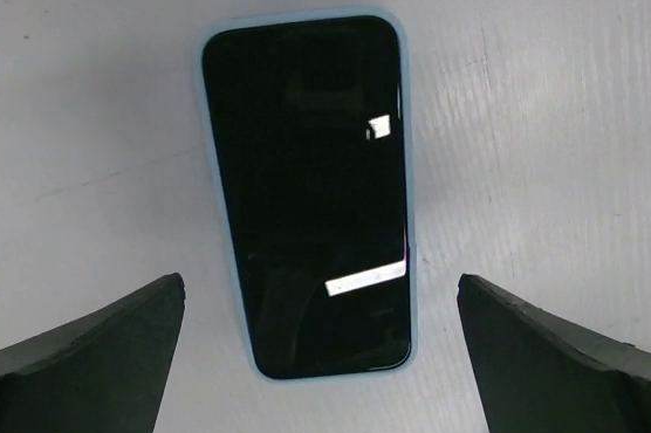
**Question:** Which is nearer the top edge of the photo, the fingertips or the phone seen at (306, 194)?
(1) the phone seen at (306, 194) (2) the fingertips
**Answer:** (1)

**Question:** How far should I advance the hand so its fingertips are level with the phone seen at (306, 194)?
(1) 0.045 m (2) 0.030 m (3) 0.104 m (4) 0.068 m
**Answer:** (1)

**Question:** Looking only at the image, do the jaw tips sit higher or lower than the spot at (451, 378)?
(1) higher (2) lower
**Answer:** (1)

